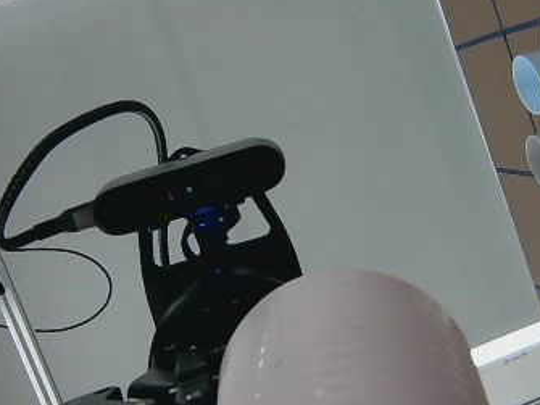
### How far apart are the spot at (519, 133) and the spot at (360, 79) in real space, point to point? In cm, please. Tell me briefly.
The distance from the spot at (519, 133) to the spot at (360, 79) is 124.9 cm.

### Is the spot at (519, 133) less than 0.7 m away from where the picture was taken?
no

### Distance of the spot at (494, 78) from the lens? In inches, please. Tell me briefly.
The camera is separated from the spot at (494, 78) by 48.7 in.

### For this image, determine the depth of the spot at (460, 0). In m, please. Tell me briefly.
The z-distance from the camera to the spot at (460, 0) is 1.251 m.

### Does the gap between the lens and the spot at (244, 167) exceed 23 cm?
yes

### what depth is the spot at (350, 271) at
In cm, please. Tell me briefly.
From the lens, the spot at (350, 271) is about 18.8 cm away.

